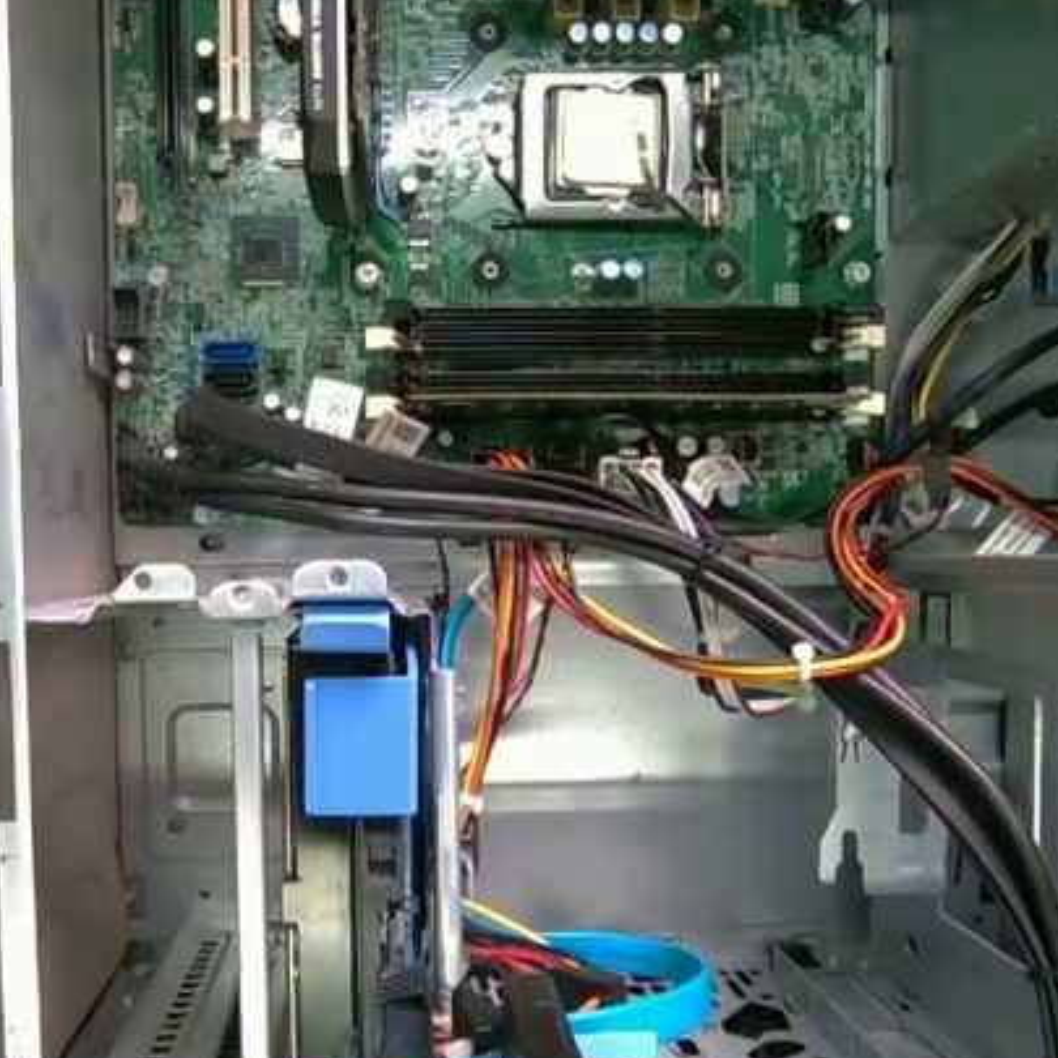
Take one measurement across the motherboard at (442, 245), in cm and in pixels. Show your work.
True size ≈ 24.4 cm
Opposite edges: (113, 245), (876, 245)
Apparent size = 876 - 113 = 763 px
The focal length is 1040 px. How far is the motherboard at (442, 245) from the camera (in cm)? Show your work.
Depth = focal length × true size / apparent size = 1040 × 24.4 / 763 = 33.3 cm
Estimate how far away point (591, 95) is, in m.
0.321
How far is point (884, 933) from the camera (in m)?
0.336
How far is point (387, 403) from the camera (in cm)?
30.9
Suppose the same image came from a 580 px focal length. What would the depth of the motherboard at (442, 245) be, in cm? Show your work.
Depth = focal length × true size / apparent size = 580 × 24.4 / 763 = 18.5 cm
